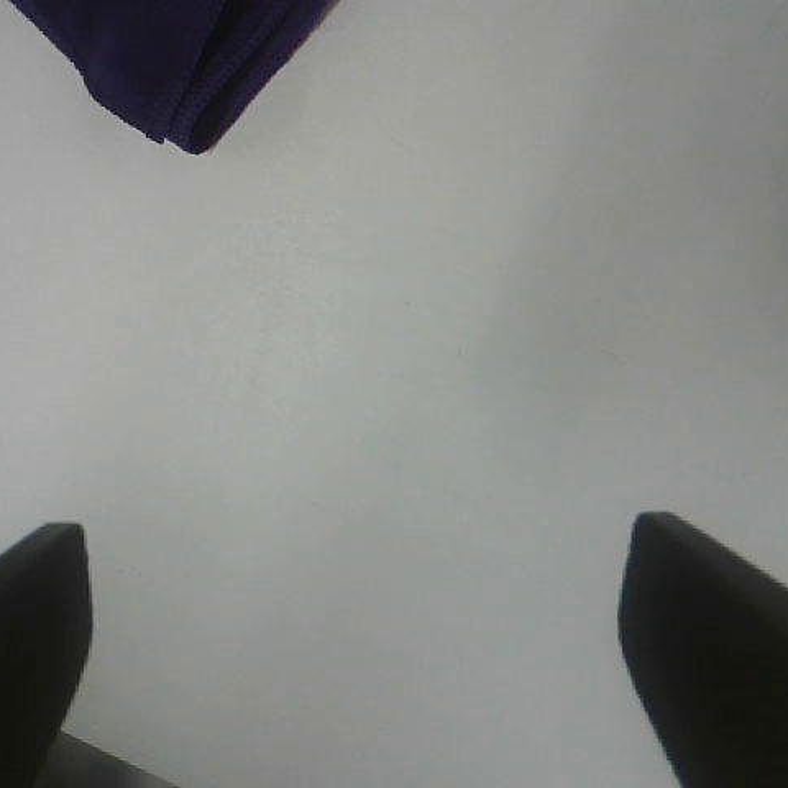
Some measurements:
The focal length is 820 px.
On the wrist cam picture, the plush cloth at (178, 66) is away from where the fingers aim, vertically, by 68 millimeters up.
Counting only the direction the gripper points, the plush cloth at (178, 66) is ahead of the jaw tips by 152 millimeters.
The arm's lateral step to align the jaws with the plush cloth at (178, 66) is 47 millimeters left.
